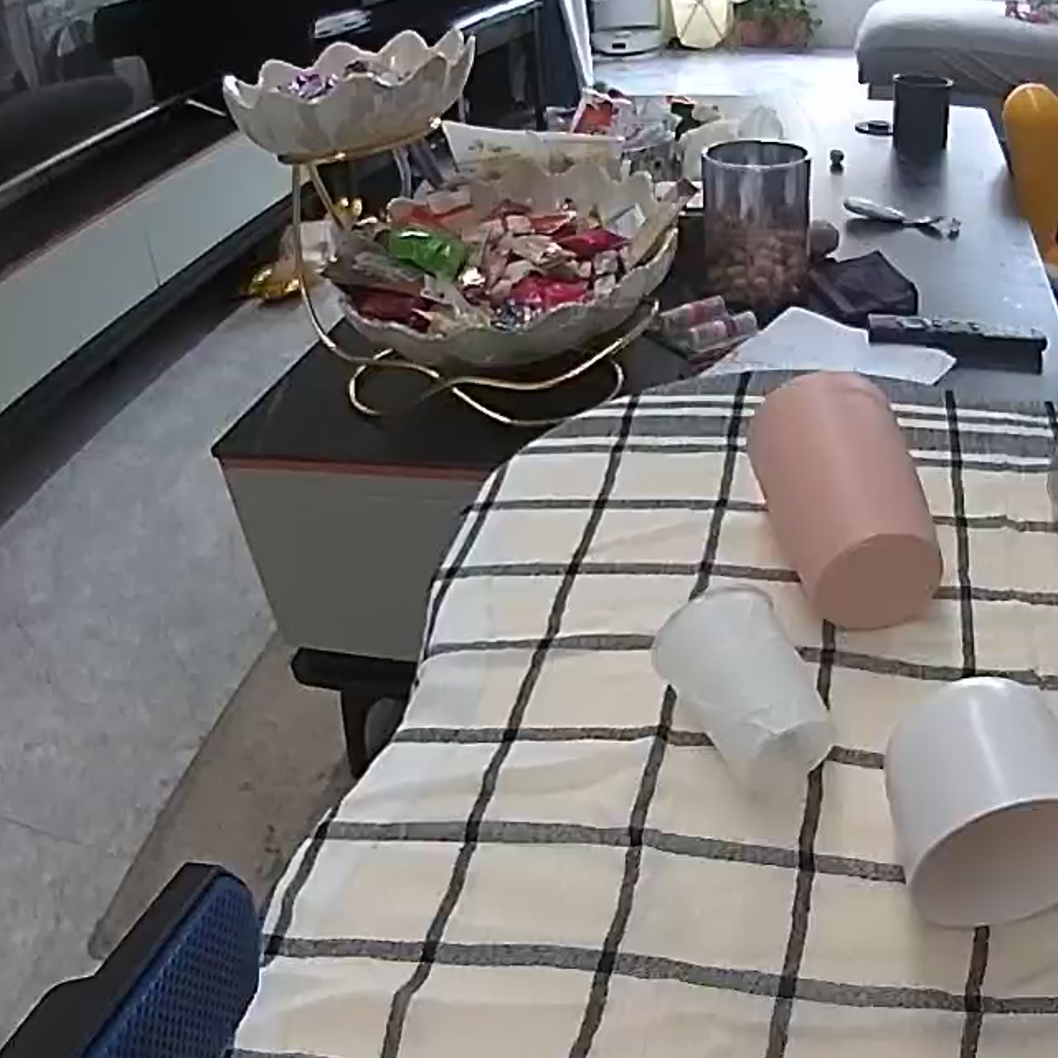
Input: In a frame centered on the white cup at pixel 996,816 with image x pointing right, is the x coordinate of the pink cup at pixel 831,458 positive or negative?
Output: negative
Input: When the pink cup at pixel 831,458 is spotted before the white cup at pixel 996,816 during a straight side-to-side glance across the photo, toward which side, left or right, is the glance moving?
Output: right
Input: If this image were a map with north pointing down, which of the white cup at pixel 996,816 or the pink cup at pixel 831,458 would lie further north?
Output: the white cup
